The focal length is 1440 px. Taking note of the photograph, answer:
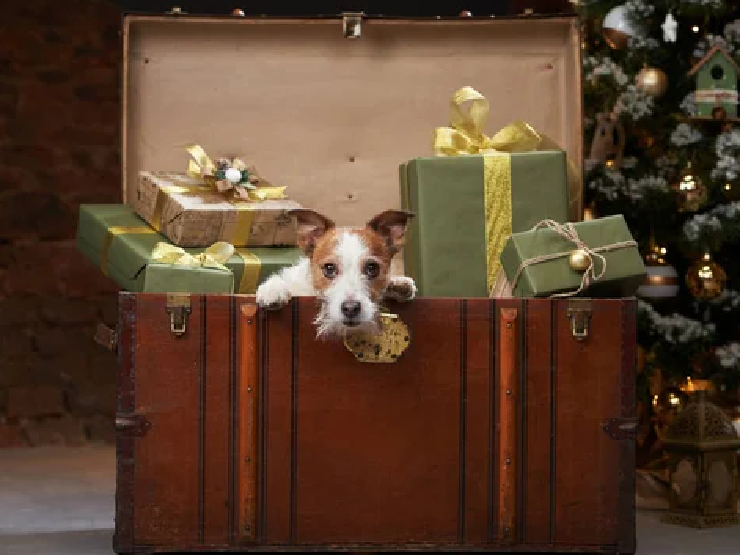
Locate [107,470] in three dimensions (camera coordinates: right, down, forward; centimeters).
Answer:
(-99, 73, 539)

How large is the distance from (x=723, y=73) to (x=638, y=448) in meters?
1.36

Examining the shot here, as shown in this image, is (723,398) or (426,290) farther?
(723,398)

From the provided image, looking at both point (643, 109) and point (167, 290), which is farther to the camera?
point (643, 109)

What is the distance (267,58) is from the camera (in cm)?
456

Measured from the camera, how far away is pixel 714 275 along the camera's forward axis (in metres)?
4.73

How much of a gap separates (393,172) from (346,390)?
1.33 meters

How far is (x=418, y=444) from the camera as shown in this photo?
11.4 ft

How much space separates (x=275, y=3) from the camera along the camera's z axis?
6366mm

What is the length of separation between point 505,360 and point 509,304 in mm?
137

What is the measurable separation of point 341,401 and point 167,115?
1446mm

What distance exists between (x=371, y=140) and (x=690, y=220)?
107 cm

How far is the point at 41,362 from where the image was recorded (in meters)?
6.09

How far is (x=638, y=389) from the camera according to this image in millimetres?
4886

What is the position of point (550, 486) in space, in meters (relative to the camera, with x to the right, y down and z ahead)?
(0.44, 0.51, 3.51)

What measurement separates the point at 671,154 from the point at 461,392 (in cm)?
173

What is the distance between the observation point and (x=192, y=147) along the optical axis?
4215 millimetres

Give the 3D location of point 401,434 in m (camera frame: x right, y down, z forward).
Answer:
(0.08, 0.38, 3.45)

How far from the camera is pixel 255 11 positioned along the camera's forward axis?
20.8 ft

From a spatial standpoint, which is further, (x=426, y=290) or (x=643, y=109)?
(x=643, y=109)

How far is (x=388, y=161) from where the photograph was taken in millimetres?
4616
